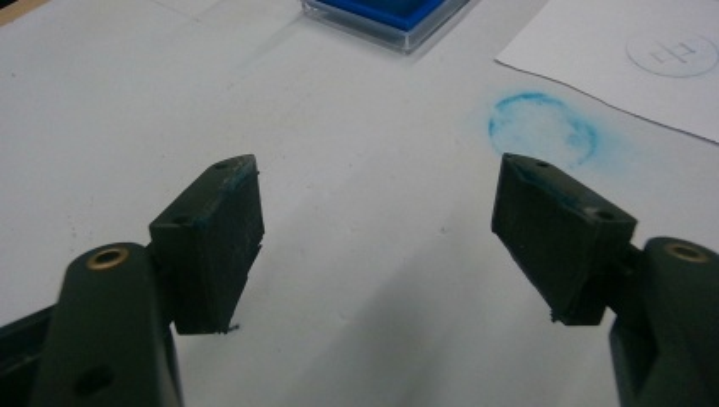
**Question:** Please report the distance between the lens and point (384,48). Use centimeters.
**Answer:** 21.6 centimeters.

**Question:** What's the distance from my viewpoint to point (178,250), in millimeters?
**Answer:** 74 millimeters.

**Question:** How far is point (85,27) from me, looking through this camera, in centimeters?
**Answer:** 27.9 centimeters.

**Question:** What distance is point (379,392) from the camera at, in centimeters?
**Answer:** 11.8 centimeters.

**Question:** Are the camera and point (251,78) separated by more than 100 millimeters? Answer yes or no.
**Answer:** Yes.

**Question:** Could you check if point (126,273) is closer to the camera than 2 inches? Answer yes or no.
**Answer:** No.

